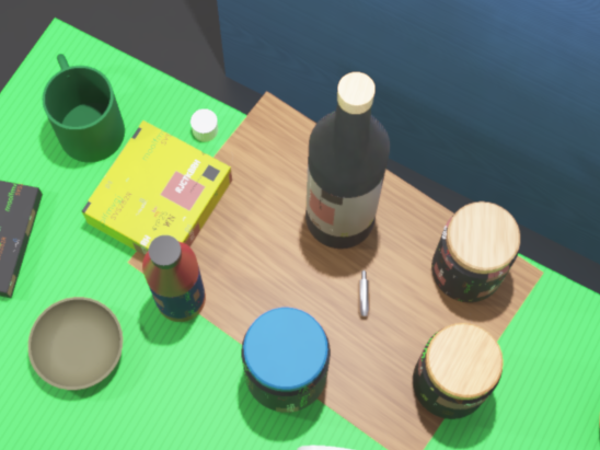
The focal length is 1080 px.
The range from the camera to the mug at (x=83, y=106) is 1.216 m.
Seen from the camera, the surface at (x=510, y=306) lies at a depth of 1.144 m.
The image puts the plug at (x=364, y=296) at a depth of 1.133 m.
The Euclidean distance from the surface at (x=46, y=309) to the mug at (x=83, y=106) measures 0.246 m.
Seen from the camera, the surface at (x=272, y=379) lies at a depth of 1.003 m.
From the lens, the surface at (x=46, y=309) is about 1.112 m away.
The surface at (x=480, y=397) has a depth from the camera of 1.019 m.
